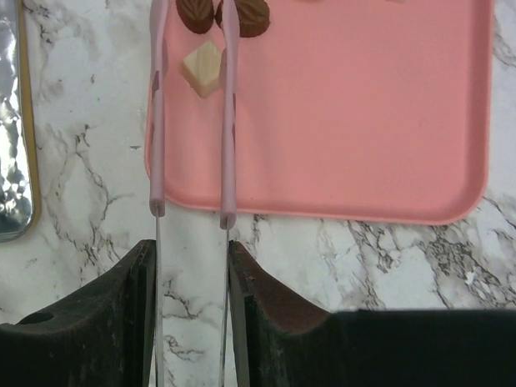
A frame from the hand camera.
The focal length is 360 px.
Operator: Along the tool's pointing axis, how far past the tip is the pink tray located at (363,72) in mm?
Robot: 142 millimetres.
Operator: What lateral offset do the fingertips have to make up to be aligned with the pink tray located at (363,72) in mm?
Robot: Right 113 millimetres.
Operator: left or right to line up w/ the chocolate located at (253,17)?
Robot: Right.
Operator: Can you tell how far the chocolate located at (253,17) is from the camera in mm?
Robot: 232 millimetres.
